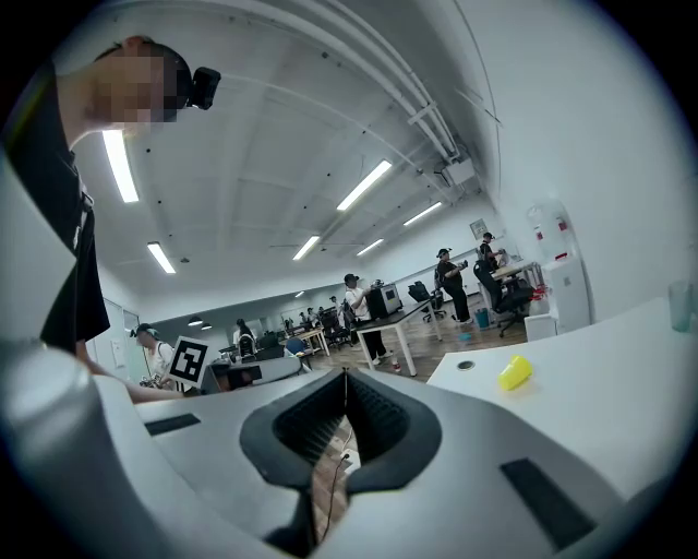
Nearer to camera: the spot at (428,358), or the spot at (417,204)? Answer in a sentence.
Weighing the spot at (428,358) against the spot at (417,204) for camera distance, the nearer is the spot at (428,358).
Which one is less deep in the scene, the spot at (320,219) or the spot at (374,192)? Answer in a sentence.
When the spot at (320,219) and the spot at (374,192) are compared by distance to the camera, the closer is the spot at (374,192).
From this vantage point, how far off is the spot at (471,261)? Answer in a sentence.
The estimated depth of the spot at (471,261) from the camera is 4.36 m.
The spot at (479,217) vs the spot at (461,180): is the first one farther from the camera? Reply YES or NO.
YES
